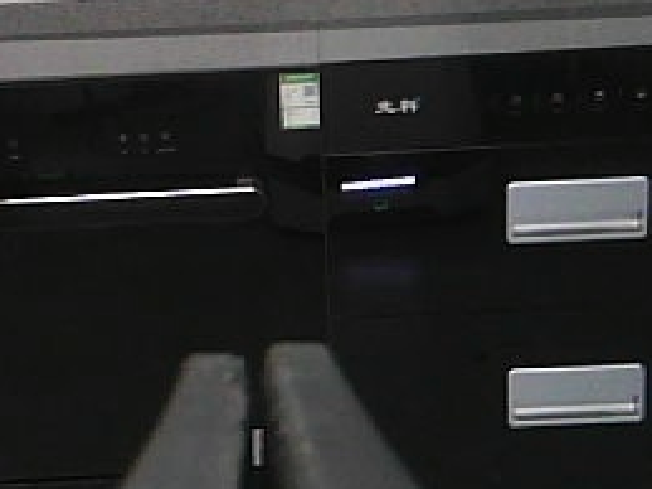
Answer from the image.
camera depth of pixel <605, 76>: 5 ft.
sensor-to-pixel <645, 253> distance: 5 ft.
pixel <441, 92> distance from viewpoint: 5 ft.
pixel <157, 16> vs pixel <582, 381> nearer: Pixel <157, 16>.
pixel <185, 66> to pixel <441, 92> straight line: 1 ft.
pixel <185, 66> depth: 4 ft.
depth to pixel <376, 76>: 5 ft.
